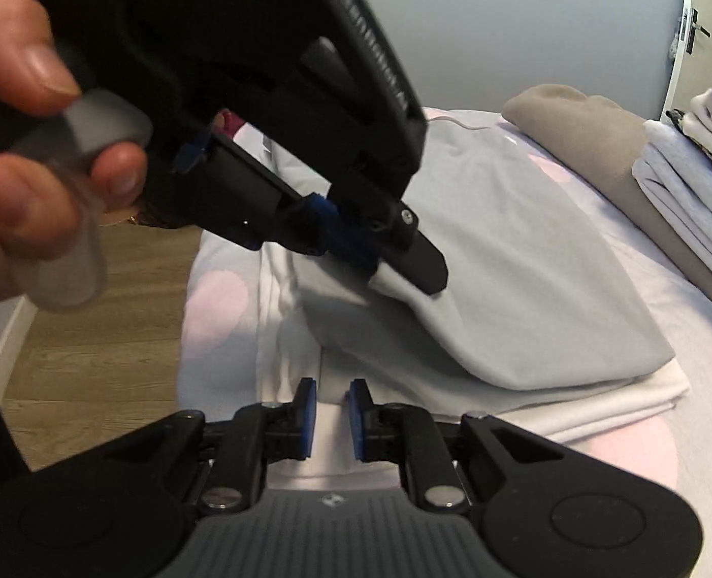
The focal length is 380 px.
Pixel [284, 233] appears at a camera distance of 12.4 centimetres.
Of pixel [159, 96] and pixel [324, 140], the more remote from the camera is pixel [324, 140].
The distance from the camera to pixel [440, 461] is 6.9 centimetres.
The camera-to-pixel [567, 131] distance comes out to 35.8 centimetres.
